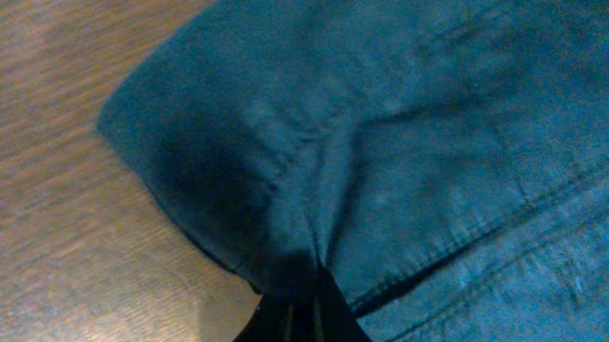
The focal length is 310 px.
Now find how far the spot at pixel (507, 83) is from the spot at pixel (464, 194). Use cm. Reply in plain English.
Straight line: 4.8 centimeters.
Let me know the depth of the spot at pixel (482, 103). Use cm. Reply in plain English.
Roughly 11.9 centimeters.
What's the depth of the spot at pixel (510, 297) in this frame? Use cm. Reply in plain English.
Around 12.2 centimeters.
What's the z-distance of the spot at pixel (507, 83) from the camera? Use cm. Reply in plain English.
Close to 12.0 centimeters.
